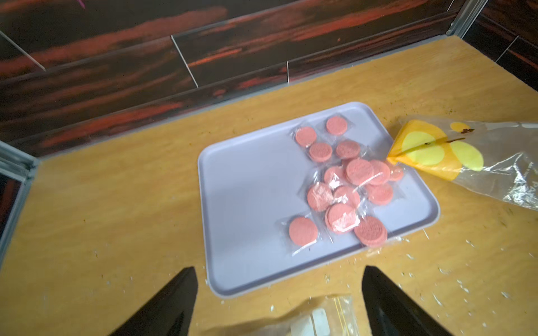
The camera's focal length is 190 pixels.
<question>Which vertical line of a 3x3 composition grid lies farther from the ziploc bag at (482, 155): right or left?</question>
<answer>Left.</answer>
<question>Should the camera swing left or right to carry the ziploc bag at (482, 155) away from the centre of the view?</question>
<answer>Left.</answer>
